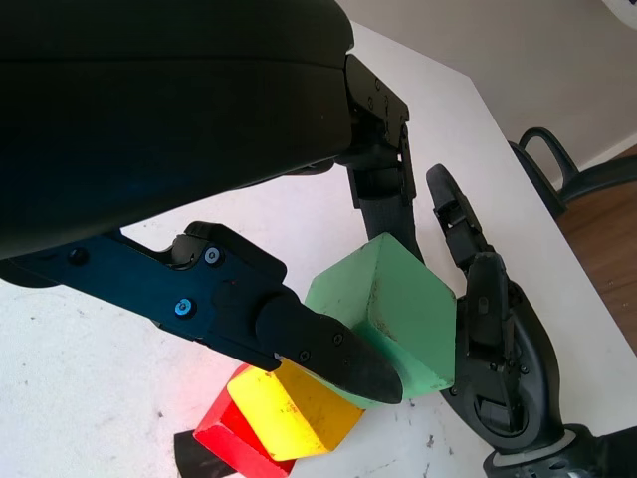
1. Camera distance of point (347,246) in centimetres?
roughly 35.6 cm
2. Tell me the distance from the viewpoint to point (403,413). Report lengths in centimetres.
roughly 29.4 cm
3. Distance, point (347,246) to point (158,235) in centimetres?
roughly 16.4 cm
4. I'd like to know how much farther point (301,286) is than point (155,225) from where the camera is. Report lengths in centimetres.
roughly 4.1 cm
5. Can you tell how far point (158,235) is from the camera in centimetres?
roughly 26.2 cm
